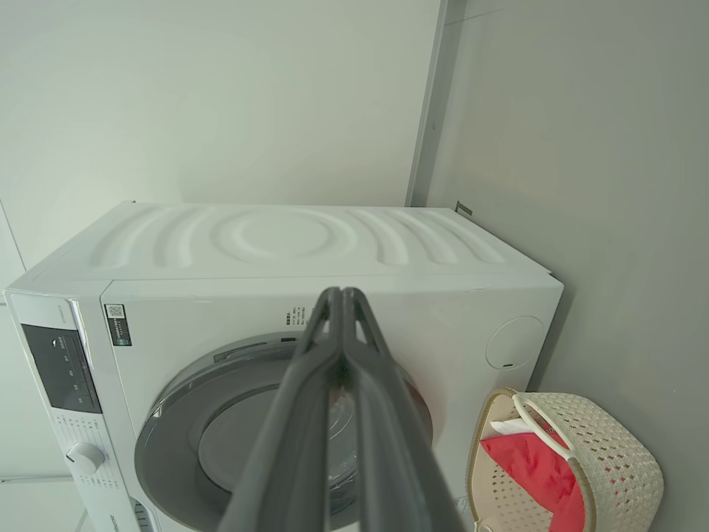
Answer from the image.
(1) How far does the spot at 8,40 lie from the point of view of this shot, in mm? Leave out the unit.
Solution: 588
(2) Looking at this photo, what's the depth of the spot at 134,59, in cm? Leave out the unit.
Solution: 65.7
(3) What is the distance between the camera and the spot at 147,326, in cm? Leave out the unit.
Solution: 37.0
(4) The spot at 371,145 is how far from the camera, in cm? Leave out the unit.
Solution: 83.3
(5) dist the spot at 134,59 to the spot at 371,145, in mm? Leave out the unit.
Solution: 511
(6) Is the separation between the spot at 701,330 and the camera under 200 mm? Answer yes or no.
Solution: No
